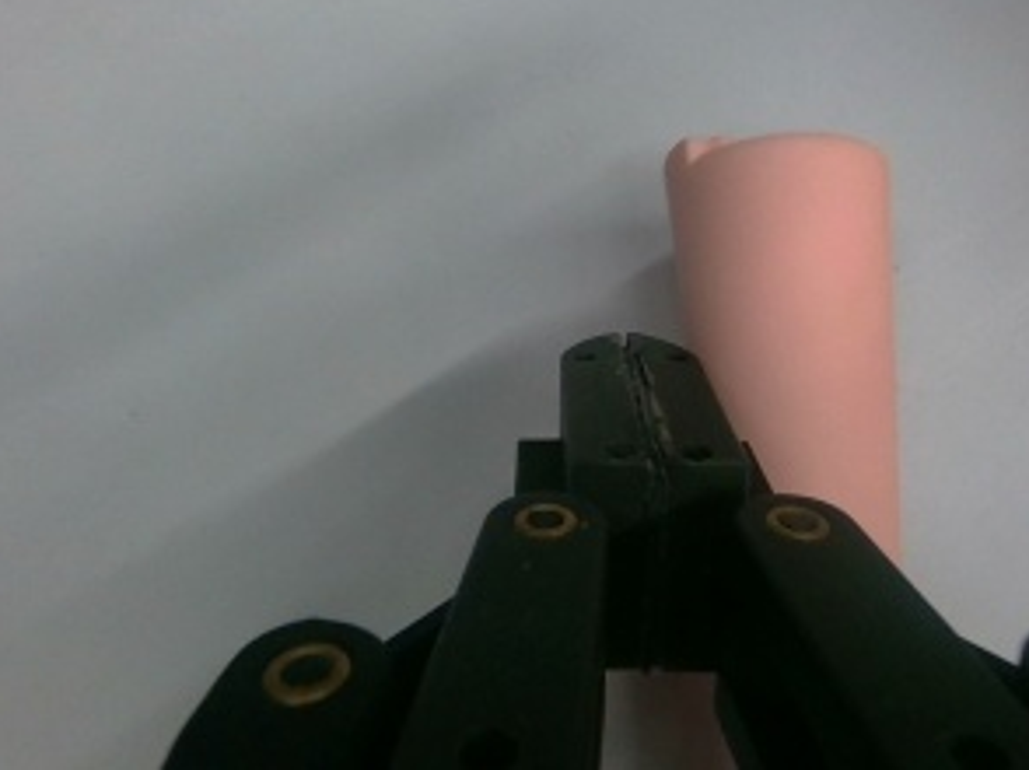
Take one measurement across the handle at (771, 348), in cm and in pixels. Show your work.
True size ~ 2.5 cm
Edge pixels: (698, 352), (894, 343)
Apparent size = sqrt((894 - 698)**2 + (352 - 343)**2) = 196 px
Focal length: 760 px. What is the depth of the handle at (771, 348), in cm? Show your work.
Distance = focal length * true size / apparent size = 760 * 2.5 / 196 = 9.7 cm
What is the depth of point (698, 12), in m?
0.14
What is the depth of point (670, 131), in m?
0.14
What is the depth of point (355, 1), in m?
0.14
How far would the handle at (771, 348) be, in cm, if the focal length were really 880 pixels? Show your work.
Distance = focal length * true size / apparent size = 880 * 2.5 / 196 = 11.2 cm
